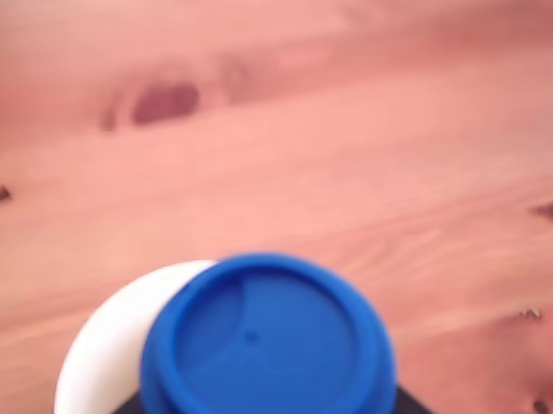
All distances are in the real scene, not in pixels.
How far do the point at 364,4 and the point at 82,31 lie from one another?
161 mm

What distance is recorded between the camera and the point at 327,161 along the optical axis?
1.150 ft

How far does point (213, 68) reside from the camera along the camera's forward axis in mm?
382

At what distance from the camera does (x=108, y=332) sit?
0.678 ft

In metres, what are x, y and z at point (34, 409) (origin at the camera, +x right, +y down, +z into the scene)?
(-0.091, 0.077, 0.269)

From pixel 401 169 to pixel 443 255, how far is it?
50 mm

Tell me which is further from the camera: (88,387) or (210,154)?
(210,154)

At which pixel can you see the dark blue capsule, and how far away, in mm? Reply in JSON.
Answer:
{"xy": [266, 368], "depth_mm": 95}

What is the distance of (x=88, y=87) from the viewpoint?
1.209 ft

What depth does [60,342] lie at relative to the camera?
0.935ft

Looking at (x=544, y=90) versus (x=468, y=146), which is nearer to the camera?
(x=468, y=146)

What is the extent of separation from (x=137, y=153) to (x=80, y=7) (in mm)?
114

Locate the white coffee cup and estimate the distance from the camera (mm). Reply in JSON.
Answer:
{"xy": [111, 379], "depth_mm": 209}

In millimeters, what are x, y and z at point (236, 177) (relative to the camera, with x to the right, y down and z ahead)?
(-19, -14, 341)

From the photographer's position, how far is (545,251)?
0.329 meters

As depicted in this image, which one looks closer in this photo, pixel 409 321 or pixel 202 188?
pixel 409 321

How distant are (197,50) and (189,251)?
0.128 metres

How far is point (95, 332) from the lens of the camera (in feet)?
0.665

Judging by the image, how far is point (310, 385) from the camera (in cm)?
9.3
